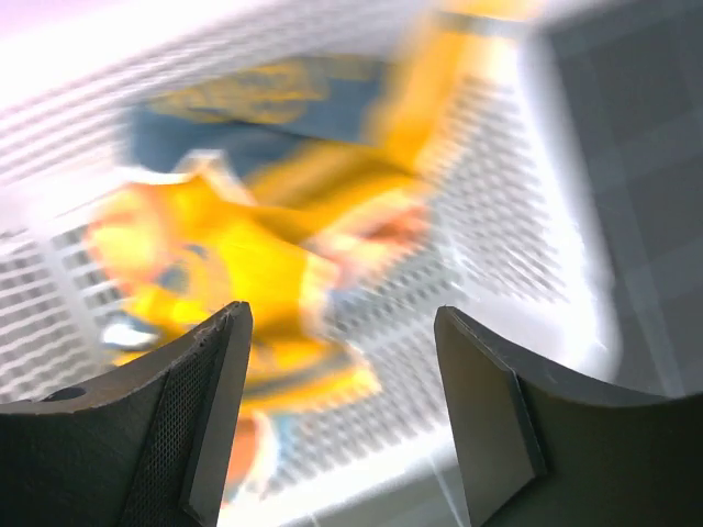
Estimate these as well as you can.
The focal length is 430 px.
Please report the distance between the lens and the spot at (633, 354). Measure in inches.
14.0 inches.

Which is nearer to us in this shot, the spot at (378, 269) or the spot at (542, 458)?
The spot at (542, 458).

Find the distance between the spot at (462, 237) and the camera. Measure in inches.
12.6 inches.

